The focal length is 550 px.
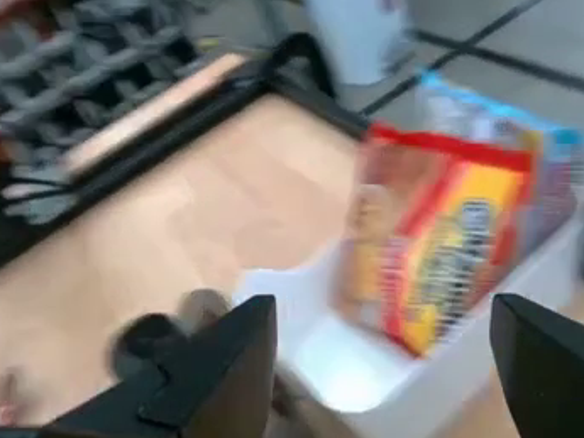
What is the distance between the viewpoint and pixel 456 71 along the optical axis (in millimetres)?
2196

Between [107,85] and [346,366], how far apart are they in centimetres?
209.0

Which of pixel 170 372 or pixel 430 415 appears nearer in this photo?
pixel 170 372

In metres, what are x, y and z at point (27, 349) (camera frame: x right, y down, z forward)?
(-0.251, 0.124, 0.536)

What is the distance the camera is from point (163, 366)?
0.245 feet

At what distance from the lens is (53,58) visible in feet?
6.900

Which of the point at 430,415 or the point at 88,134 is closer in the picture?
the point at 430,415

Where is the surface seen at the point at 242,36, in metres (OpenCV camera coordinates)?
(-0.280, -1.059, 3.204)

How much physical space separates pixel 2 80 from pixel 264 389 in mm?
2293

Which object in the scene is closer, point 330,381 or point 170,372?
point 170,372

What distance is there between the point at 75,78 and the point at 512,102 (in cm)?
162.7

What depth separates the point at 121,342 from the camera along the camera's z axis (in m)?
0.315

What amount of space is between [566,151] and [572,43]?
208.5cm

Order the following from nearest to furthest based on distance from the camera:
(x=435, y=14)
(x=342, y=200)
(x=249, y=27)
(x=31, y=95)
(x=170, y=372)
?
(x=170, y=372) < (x=342, y=200) < (x=31, y=95) < (x=435, y=14) < (x=249, y=27)

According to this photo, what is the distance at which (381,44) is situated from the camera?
7.443ft

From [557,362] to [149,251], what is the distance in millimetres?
531

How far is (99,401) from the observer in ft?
0.214

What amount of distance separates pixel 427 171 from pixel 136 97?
6.911ft

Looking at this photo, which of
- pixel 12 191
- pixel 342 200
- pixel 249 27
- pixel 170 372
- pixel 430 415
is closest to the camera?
pixel 170 372

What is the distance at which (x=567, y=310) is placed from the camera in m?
0.346

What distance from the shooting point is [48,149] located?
7.247 feet

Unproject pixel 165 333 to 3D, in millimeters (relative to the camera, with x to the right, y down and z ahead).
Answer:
(-70, 64, 308)

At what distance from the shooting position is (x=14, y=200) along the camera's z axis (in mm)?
669
